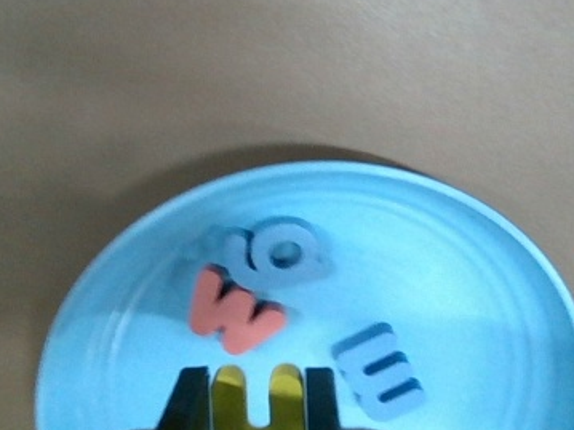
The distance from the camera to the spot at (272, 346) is 0.23 m.
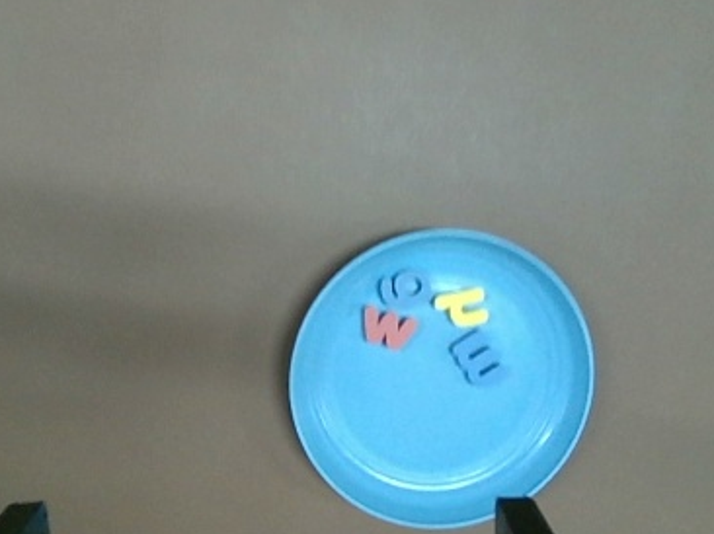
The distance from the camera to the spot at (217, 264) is 0.48 m.
